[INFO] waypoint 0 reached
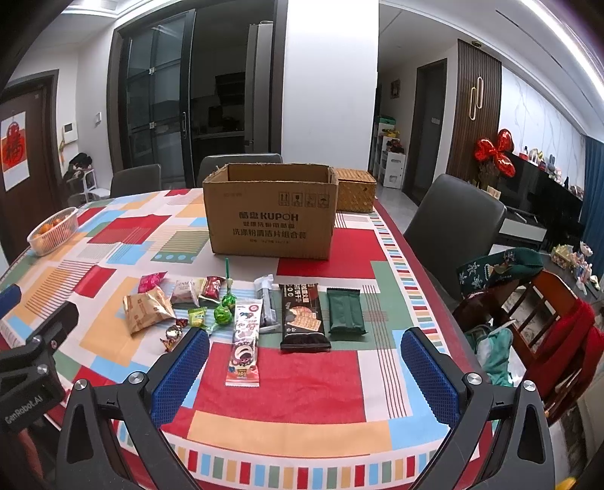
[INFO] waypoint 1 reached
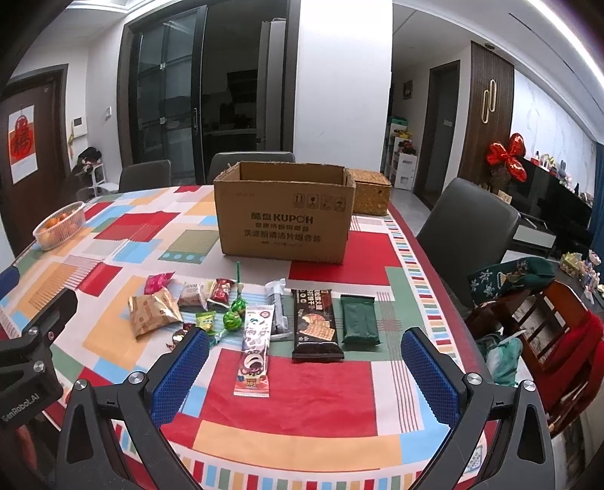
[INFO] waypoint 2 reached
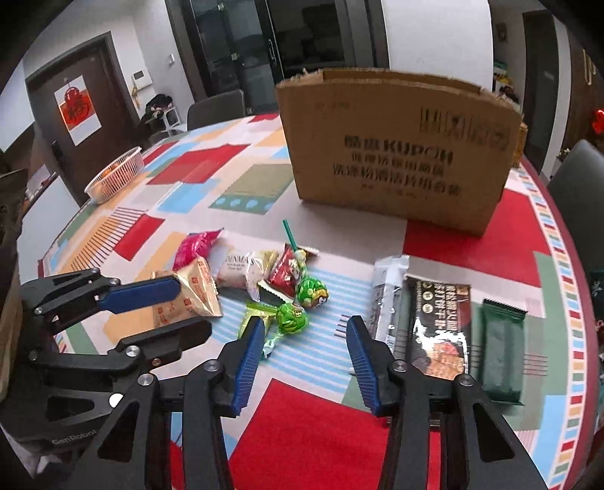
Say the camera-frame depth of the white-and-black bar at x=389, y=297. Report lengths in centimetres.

17.0

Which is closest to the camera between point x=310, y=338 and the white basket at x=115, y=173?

point x=310, y=338

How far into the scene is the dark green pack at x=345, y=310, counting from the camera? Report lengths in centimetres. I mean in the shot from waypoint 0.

32.1

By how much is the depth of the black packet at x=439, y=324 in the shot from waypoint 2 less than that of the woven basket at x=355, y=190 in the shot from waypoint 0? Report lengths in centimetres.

46.4

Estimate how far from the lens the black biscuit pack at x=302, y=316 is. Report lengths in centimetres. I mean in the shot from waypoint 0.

30.3

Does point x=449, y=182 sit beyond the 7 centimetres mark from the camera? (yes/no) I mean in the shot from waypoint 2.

yes

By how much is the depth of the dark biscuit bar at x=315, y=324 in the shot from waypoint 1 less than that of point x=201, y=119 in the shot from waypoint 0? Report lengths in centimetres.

262.4

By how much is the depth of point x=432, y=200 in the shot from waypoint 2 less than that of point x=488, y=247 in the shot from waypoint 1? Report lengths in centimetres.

35.4

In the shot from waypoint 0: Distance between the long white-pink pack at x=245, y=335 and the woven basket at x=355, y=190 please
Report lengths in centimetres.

49.0

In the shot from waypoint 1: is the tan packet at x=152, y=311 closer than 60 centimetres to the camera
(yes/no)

yes

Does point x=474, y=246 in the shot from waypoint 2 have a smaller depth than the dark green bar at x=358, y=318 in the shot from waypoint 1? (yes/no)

yes

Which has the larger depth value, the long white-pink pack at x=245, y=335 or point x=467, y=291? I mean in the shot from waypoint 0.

point x=467, y=291

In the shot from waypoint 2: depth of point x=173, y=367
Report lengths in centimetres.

17.3

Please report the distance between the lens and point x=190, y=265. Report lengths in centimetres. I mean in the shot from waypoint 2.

21.2

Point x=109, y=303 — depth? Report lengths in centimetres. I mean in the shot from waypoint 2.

10.3

